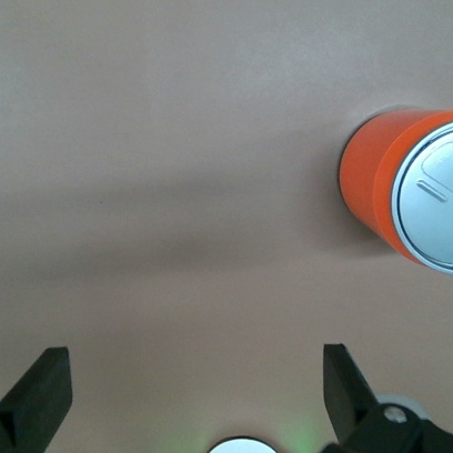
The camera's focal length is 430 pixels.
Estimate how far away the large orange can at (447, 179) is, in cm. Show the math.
Actual size ≈ 16.9 cm
Edge pixels: (446, 271), (449, 110)
Apparent size = √((449 - 446)² + (271 - 110)²) = 161 px
Depth = focal length × actual size / apparent size = 430 × 16.9 / 161 = 45.1 cm
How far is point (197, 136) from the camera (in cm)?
63.0
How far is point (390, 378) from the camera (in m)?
0.694
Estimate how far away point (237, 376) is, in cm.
70.3
